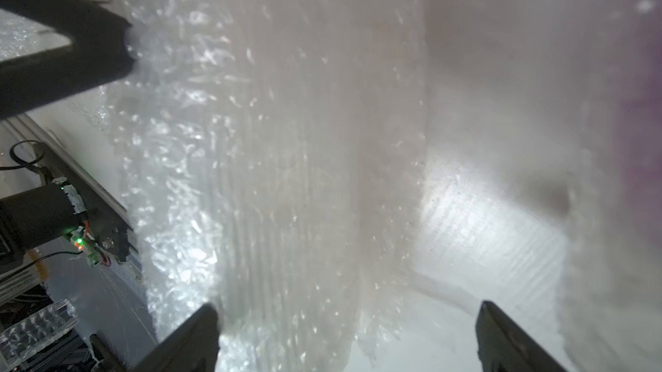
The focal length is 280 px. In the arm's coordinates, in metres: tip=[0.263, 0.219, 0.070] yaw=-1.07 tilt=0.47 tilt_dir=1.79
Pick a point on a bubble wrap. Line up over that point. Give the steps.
Bubble wrap: at (652, 273)
Spot straight below the gripper: (393, 227)
Error right in the picture: about 0.098 m
Error up in the picture: about 0.009 m, after correcting for the viewing angle (in raw pixels, the point is below the landing spot)
Picture right, in the arm's axes = (cos(yaw), sin(yaw)) = (cos(-1.07), sin(-1.07)) = (0.480, -0.877)
Picture up, in the arm's axes = (-sin(yaw), cos(yaw)) = (0.877, 0.480)
Move = error right * picture right + error up * picture up = 0.098 * (0.480, -0.877) + 0.009 * (0.877, 0.480) = (0.055, -0.082) m
New position = tip + move = (0.263, 0.219) + (0.055, -0.082) = (0.318, 0.137) m
Length of the move = sqrt(0.055^2 + (-0.082)^2) = 0.099 m
Already lined up (within 0.02 m)? 0.099 >= 0.02, so no
